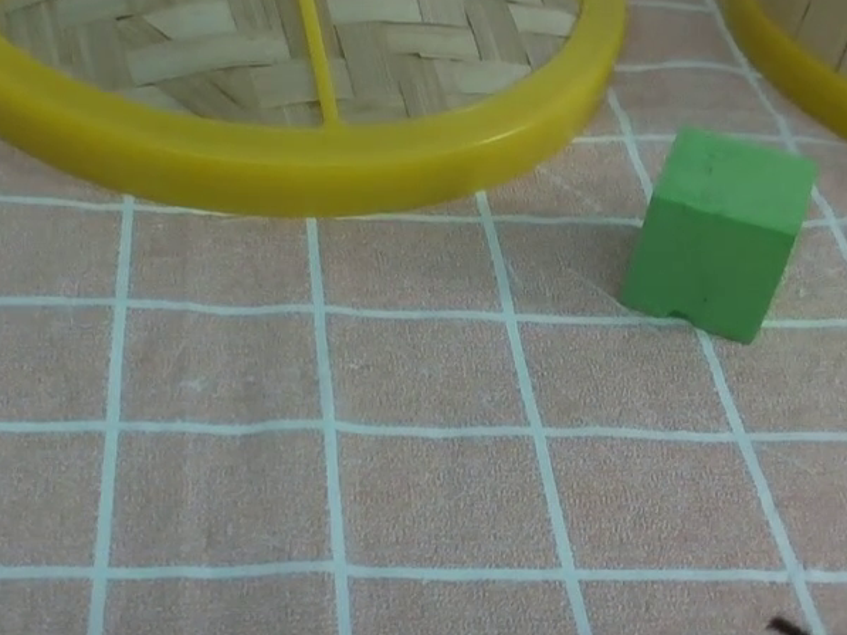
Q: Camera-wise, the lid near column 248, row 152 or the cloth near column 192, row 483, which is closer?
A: The cloth
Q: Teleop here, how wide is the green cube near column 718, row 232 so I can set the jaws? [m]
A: 0.035 metres
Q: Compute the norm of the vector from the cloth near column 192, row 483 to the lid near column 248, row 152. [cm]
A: 10.0 centimetres
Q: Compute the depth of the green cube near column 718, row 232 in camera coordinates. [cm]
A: 30.3 centimetres
